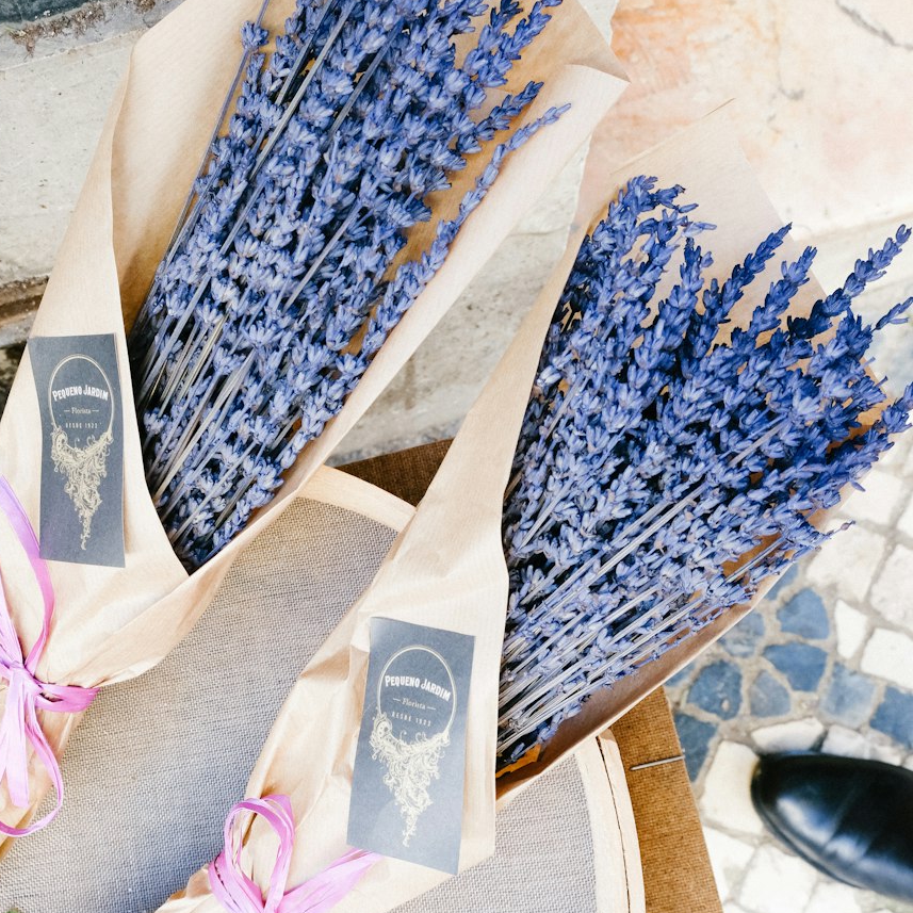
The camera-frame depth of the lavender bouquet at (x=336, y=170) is 0.401 m.
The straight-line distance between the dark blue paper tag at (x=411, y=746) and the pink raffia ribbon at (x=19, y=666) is 0.155 m.
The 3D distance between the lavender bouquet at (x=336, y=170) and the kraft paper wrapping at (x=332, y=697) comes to 0.187 m.
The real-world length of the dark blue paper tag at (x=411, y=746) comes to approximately 0.081 m.
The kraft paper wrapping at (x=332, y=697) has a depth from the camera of 0.474 m.
